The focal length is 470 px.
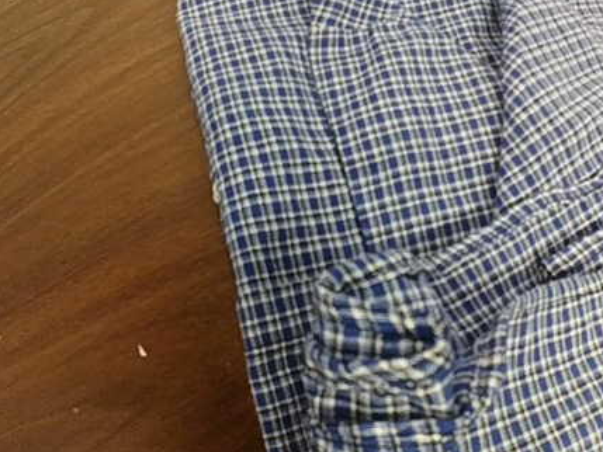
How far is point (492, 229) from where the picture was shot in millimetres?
148

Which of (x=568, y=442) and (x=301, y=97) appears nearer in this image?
(x=568, y=442)

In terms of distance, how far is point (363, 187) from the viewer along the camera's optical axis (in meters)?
0.17

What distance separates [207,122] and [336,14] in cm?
7.3

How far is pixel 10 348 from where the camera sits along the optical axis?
17.2cm

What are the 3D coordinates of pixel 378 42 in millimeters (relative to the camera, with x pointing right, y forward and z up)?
(30, 184, 76)

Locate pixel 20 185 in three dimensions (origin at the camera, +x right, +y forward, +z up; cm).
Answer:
(-13.1, 19.5, 2.0)

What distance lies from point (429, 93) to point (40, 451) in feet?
0.70

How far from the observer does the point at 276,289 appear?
152 millimetres

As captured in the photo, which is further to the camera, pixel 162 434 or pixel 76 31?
pixel 76 31

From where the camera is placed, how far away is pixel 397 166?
6.46 inches

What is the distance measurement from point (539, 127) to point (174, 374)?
0.526 feet

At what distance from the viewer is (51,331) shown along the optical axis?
17.3 centimetres

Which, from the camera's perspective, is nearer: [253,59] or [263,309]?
[263,309]

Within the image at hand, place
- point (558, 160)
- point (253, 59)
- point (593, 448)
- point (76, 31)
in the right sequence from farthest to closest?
1. point (76, 31)
2. point (253, 59)
3. point (558, 160)
4. point (593, 448)

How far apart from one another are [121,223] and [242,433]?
9.4 centimetres

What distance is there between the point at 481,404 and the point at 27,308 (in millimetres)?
178

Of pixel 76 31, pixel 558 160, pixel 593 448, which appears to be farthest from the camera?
pixel 76 31

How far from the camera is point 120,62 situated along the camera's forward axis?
211 mm

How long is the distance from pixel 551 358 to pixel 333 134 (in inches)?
4.36

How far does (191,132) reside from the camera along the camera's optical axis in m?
0.20

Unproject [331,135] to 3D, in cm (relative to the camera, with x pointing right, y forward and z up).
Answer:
(1.1, 17.7, 3.4)

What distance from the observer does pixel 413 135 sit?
0.548ft
